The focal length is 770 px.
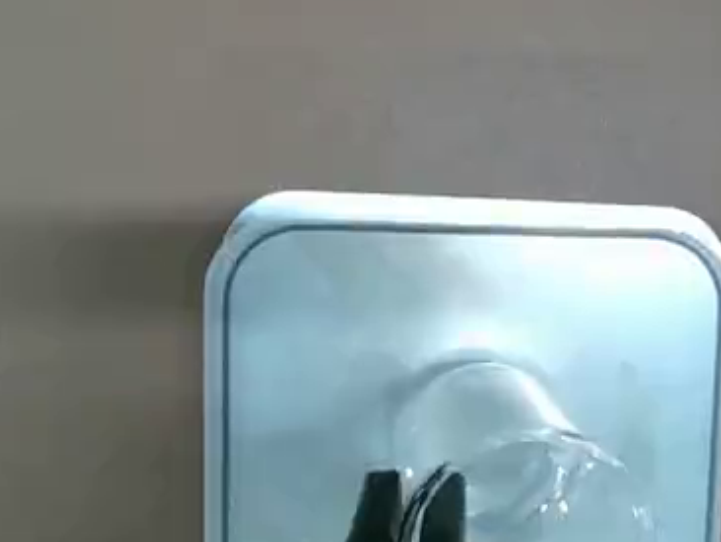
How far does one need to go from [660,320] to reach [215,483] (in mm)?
128

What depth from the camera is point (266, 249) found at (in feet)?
0.67

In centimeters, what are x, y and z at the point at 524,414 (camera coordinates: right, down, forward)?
(4.4, 3.8, 20.1)

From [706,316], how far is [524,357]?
52mm

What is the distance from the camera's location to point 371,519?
13.3 centimetres

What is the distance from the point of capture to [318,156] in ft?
0.77

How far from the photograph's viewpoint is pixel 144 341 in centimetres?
24.4

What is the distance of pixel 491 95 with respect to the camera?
230mm

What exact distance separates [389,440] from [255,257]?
0.06 metres

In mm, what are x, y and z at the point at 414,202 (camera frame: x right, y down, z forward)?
(15, -19, 208)

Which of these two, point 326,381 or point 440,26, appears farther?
point 440,26

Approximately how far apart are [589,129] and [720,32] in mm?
52

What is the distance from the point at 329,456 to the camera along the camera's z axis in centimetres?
20.9

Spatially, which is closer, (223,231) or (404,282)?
(404,282)

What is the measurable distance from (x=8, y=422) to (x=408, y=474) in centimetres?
12.6

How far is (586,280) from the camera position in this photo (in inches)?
7.91

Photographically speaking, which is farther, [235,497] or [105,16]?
[105,16]

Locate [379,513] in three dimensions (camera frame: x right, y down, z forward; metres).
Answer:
(0.004, 0.042, 0.135)

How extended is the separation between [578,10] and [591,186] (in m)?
0.05

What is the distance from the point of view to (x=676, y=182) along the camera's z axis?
22.9cm

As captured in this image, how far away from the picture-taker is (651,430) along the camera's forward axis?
0.667ft
